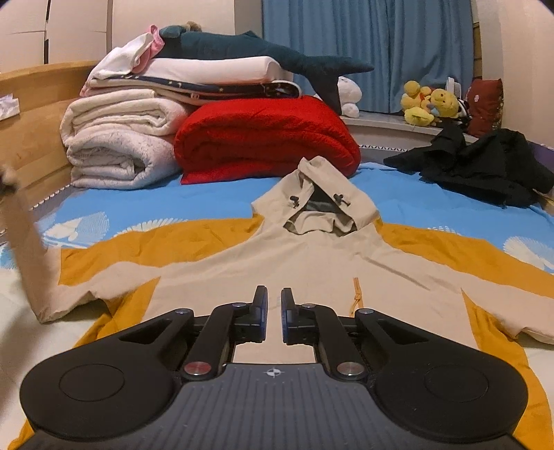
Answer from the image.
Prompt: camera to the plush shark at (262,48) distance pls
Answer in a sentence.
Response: Its depth is about 76.8 cm.

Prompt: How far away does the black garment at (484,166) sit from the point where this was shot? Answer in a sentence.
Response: It's roughly 67.2 cm from the lens.

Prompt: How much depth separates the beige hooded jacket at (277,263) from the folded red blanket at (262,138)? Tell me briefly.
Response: Something like 29.6 cm.

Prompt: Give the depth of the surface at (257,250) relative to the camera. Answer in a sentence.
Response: The depth is 43.6 cm.

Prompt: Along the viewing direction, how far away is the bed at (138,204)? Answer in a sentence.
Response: Its depth is about 69.6 cm.

